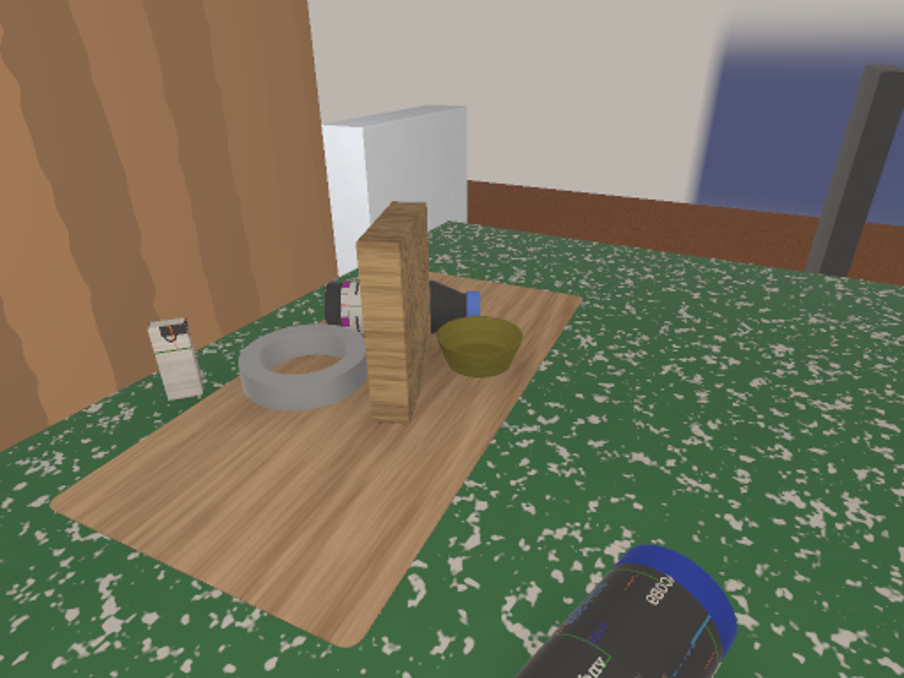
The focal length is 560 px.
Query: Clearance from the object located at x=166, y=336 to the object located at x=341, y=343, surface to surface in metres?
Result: 0.032 meters
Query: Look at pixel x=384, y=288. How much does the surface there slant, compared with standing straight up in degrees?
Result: 0 deg
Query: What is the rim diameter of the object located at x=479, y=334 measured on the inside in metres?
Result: 0.074 meters
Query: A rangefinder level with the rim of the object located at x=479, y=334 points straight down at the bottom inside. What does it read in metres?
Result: 0.024 meters
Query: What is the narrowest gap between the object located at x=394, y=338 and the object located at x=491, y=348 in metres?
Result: 0.006 meters
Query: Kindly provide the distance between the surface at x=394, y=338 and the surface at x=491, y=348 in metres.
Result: 0.154 meters
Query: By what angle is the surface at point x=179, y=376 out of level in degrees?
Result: 90 deg
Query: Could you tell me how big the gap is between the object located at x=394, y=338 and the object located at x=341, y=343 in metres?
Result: 0.021 meters
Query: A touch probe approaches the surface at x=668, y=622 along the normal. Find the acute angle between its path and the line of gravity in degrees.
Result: 20 deg
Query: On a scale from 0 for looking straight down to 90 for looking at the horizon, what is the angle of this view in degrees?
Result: 62 deg
